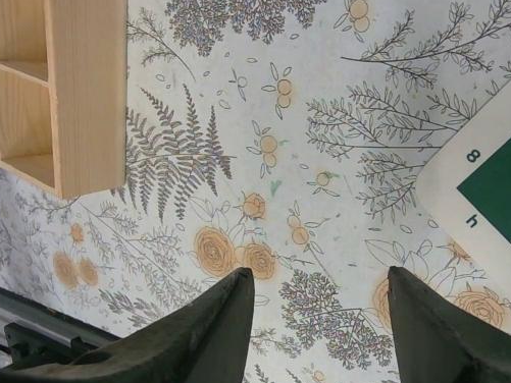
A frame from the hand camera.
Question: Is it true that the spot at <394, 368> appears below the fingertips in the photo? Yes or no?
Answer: yes

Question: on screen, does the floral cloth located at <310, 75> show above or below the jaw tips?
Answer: above

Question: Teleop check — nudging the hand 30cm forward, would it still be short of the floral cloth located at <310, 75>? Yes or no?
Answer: no

